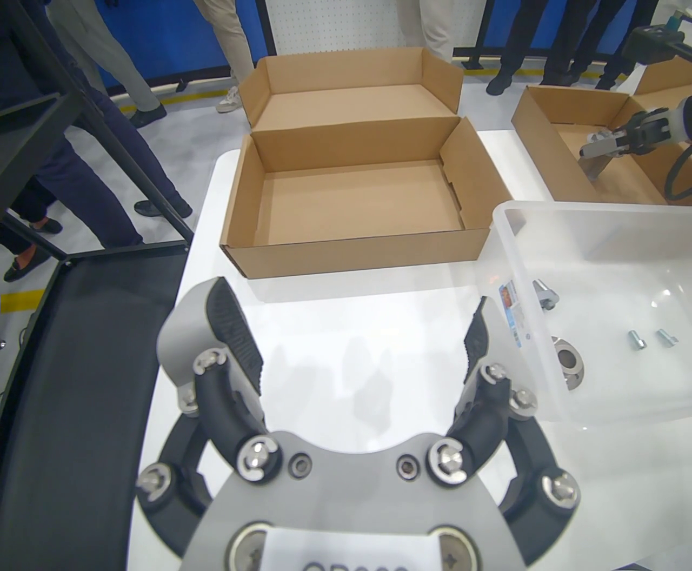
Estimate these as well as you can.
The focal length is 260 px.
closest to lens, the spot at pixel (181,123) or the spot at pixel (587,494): spot at pixel (587,494)
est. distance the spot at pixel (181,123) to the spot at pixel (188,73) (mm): 388
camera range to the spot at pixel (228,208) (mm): 284
